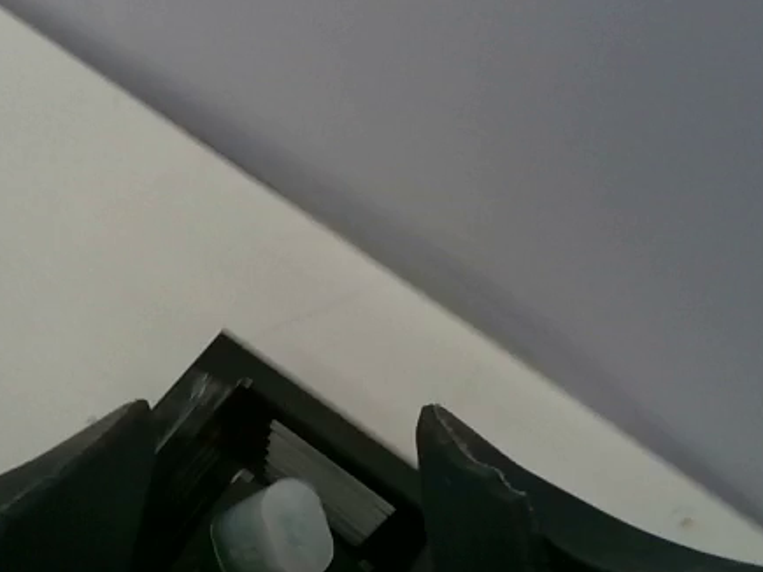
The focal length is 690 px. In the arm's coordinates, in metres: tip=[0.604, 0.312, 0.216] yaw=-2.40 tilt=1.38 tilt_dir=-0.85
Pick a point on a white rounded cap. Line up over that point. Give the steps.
White rounded cap: pixel (269, 529)
Spot straight below the gripper: (266, 510)
Gap right in the picture ≈ 0.002 m
Gap up in the picture ≈ -0.006 m
Picture right, in the arm's axes = (cos(yaw), sin(yaw)) = (cos(-2.40), sin(-2.40)) = (-0.737, -0.675)
Picture up, in the arm's axes = (-sin(yaw), cos(yaw)) = (0.675, -0.737)
Move = gap right · picture right + gap up · picture up = 0.002 · (-0.737, -0.675) + (-0.006) · (0.675, -0.737) = (-0.006, 0.003) m
Target = tip + move = (0.604, 0.312) + (-0.006, 0.003) = (0.598, 0.315) m
Length of the move = √((-0.006)² + 0.003²) = 0.007 m
Lined up already (within 0.02 m)? 0.007 < 0.02, so yes
